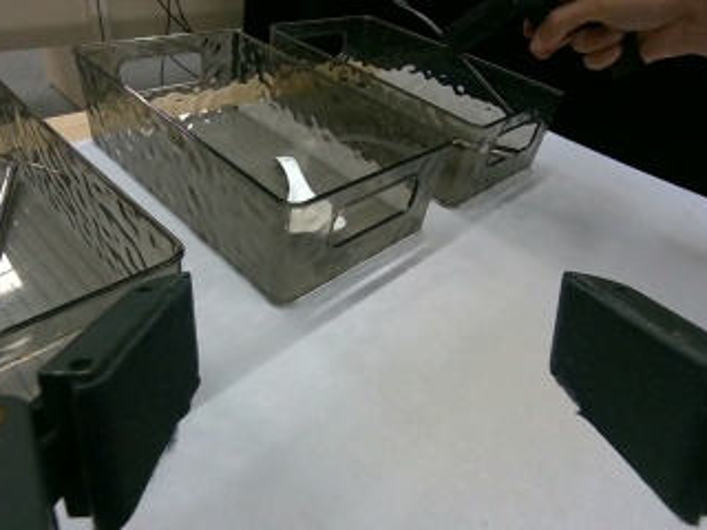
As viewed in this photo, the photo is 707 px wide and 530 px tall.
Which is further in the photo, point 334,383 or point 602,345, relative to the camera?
point 334,383

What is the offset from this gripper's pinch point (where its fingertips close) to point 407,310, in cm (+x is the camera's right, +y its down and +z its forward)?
(2.9, 2.2, 19.8)

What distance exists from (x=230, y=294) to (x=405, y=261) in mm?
127

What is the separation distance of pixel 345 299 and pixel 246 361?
7.8cm

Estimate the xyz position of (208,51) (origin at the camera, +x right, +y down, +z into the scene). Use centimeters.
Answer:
(-13.5, -19.9, 44.2)

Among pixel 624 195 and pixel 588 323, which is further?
pixel 624 195

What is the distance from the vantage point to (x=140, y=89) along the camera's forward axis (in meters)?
0.42

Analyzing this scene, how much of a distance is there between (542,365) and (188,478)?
20.8 cm

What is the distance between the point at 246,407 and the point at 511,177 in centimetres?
35.3

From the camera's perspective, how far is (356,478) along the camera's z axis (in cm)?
22.1

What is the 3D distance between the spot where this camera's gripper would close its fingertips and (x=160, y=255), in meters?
0.15

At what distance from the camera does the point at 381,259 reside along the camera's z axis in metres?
0.34

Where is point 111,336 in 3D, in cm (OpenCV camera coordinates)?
(-3.7, 1.1, 7.2)

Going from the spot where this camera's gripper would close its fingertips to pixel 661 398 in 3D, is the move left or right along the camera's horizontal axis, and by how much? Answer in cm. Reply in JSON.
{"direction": "right", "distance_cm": 3.9}

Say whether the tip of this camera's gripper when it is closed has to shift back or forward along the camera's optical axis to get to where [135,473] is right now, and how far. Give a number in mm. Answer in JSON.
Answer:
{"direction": "back", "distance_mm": 41}

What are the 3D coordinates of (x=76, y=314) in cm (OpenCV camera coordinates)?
(-10.4, 1.9, 17.6)

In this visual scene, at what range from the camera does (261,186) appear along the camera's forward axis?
0.832ft

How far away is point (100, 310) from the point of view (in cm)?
18.2

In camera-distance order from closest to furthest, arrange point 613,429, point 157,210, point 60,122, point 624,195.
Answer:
point 613,429, point 157,210, point 60,122, point 624,195

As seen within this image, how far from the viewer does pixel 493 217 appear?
0.41m

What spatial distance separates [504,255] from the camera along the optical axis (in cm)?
37.6

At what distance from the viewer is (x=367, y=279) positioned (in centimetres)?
32.7

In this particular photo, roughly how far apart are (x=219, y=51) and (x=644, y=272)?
0.42 metres

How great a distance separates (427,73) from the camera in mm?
547

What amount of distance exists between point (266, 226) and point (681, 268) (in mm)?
348

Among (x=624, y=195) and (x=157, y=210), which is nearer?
(x=157, y=210)

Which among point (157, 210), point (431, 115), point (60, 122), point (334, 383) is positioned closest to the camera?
point (334, 383)
